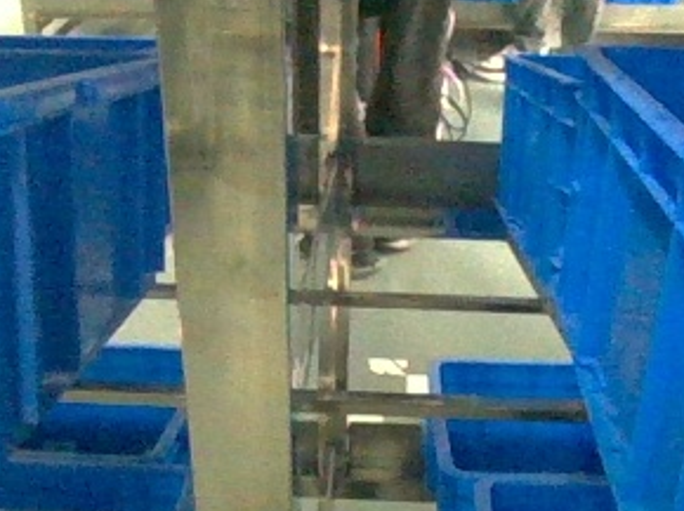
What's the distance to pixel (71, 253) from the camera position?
Somewhere near 520 mm.

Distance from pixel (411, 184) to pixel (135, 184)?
About 516 mm, straight-line.

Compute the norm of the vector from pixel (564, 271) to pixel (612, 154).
Around 103 mm, point to point.

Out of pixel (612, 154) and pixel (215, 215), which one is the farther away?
The farther one is pixel (612, 154).

